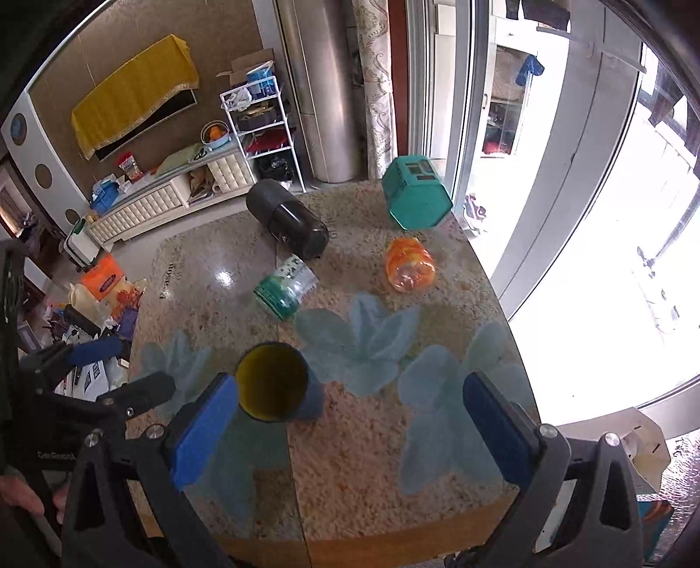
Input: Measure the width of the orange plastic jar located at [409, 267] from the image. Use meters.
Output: Around 0.064 m.
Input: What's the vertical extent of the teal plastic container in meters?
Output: Around 0.099 m.
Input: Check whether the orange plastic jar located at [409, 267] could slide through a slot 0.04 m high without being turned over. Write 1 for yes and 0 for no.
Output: 0
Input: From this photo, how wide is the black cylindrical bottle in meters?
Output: Around 0.068 m.
